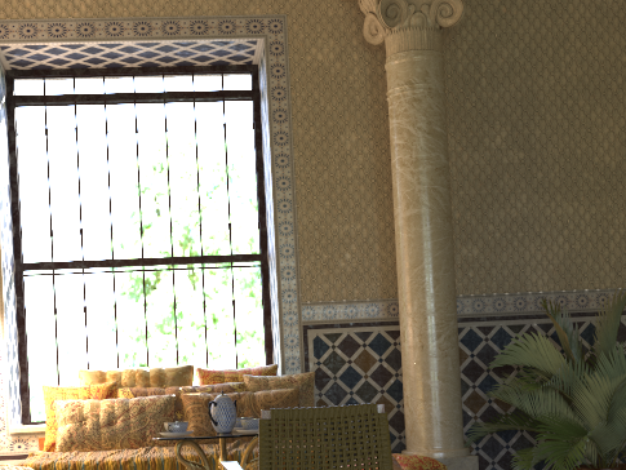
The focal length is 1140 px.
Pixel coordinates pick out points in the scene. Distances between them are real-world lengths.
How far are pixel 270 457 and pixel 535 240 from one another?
7496 mm

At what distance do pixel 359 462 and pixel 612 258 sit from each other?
25.2 feet

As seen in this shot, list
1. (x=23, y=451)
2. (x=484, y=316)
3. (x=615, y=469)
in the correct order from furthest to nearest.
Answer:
1. (x=484, y=316)
2. (x=23, y=451)
3. (x=615, y=469)

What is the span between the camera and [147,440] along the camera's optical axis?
1084 cm

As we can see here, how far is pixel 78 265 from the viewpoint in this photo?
1271cm

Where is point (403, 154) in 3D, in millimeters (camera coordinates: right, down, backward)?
(890, -782, -11455)

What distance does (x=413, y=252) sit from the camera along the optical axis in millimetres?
11291

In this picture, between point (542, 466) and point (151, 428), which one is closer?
point (151, 428)

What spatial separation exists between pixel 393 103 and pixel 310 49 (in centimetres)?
129

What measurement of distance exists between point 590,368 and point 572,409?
0.55m

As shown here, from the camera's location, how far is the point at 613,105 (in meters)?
12.7

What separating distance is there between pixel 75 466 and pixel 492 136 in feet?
18.4

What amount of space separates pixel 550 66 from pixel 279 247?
3538 mm

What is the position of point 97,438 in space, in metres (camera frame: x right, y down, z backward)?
(-2.07, 1.94, -10.77)

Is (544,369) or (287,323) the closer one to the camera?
(544,369)

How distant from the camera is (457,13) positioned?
11.5m

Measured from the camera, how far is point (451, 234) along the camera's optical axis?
1144cm

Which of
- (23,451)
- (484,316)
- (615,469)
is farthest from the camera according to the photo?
(484,316)

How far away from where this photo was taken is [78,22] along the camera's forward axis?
12108 mm

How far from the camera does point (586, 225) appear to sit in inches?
490

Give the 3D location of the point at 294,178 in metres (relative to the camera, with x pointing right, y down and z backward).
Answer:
(-0.19, -0.58, -12.15)

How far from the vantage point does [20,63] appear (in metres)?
12.7

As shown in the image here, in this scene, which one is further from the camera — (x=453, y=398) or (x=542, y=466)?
(x=542, y=466)
